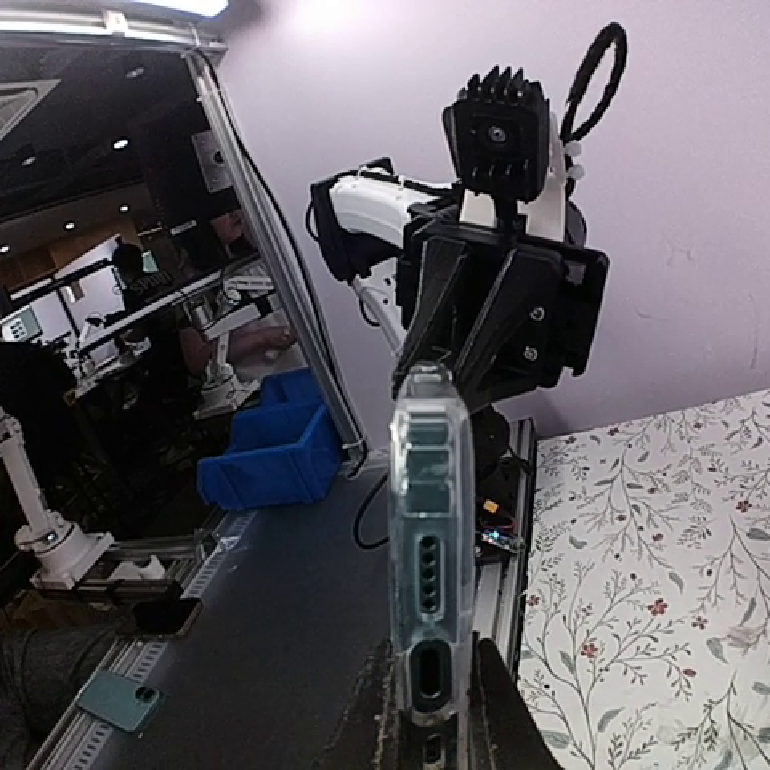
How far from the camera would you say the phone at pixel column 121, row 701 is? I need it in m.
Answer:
Looking through the camera, the phone at pixel column 121, row 701 is about 0.523 m away.
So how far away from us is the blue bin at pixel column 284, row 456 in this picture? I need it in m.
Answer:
The distance from the camera to the blue bin at pixel column 284, row 456 is 0.806 m.
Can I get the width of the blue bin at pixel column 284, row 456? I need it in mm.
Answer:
Measured across, the blue bin at pixel column 284, row 456 comes to 240 mm.
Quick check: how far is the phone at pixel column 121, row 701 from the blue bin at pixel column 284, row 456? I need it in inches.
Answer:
The distance of the phone at pixel column 121, row 701 from the blue bin at pixel column 284, row 456 is about 17.0 in.
